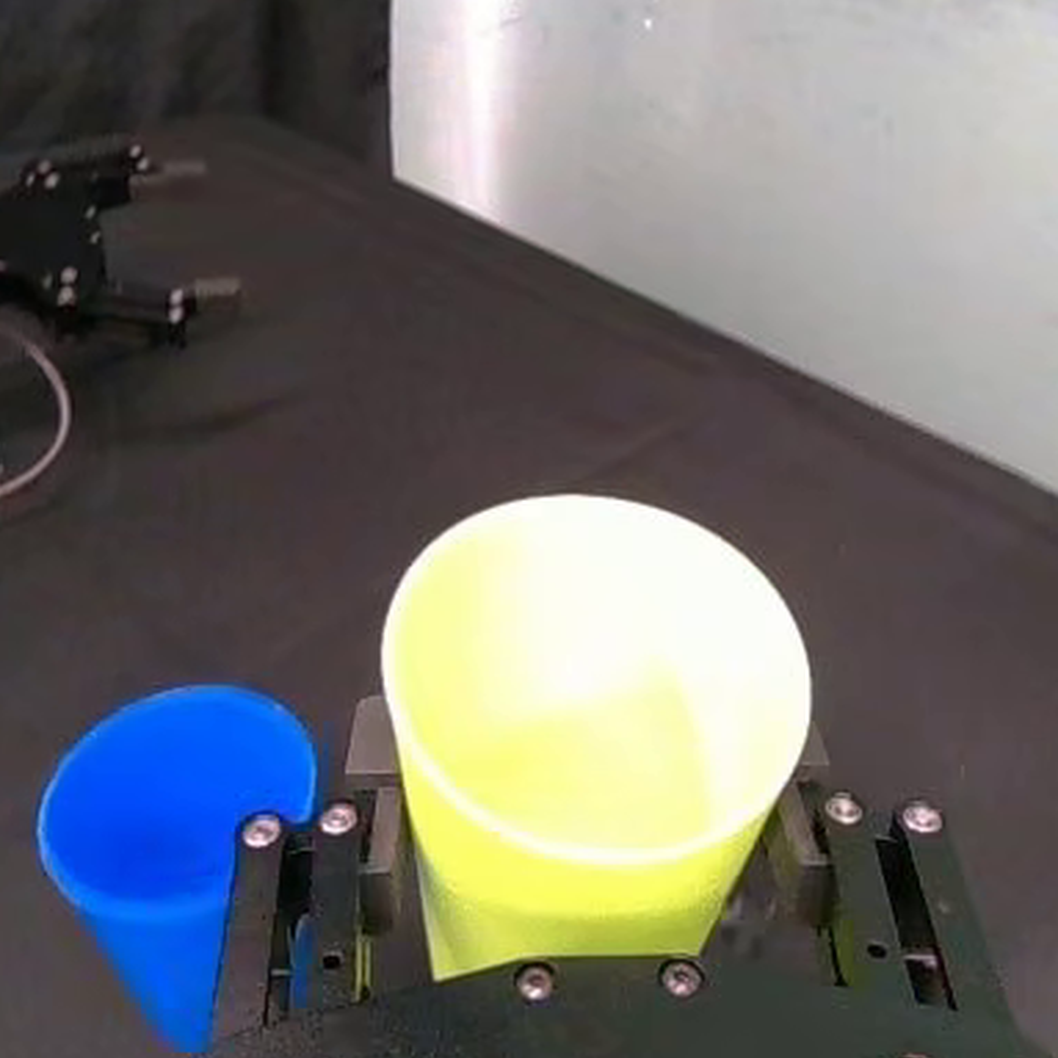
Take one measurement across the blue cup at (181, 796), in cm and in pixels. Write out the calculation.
Real size ≈ 6.6 cm
Edge pixels: (108, 954), (232, 689)
Size in the image = sqrt((232 - 108)^2 + (954 - 689)^2) = 293 px
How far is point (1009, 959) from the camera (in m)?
0.307
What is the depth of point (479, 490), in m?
0.488
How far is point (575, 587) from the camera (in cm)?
18.0
